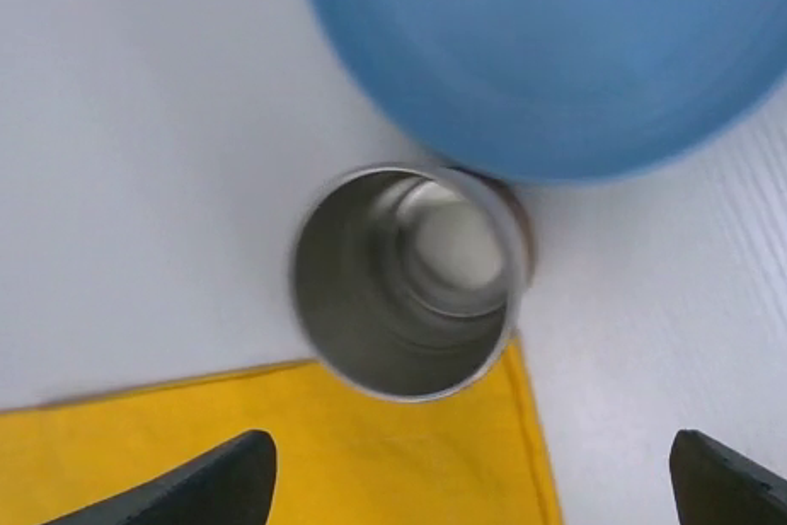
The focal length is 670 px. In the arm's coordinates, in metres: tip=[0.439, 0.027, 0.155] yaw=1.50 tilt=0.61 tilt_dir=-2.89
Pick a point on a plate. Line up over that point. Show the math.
Plate: at (539, 57)
Where the gripper would land: (546, 298)
Offset right in the picture ≈ -0.006 m
Offset up in the picture ≈ 0.094 m
Picture right, in the arm's axes = (cos(yaw), sin(yaw)) = (cos(1.50), sin(1.50)) = (0.071, 0.997)
Picture up, in the arm's axes = (-sin(yaw), cos(yaw)) = (-0.997, 0.071)
Move = offset right × picture right + offset up × picture up = -0.006 × (0.071, 0.997) + 0.094 × (-0.997, 0.071) = (-0.094, 0.001) m
New position = tip + move = (0.439, 0.027) + (-0.094, 0.001) = (0.345, 0.028) m
Length of the move = √((-0.094)² + 0.001²) = 0.094 m
Lined up before moving (within 0.02 m)? 0.094 ≥ 0.02, so no
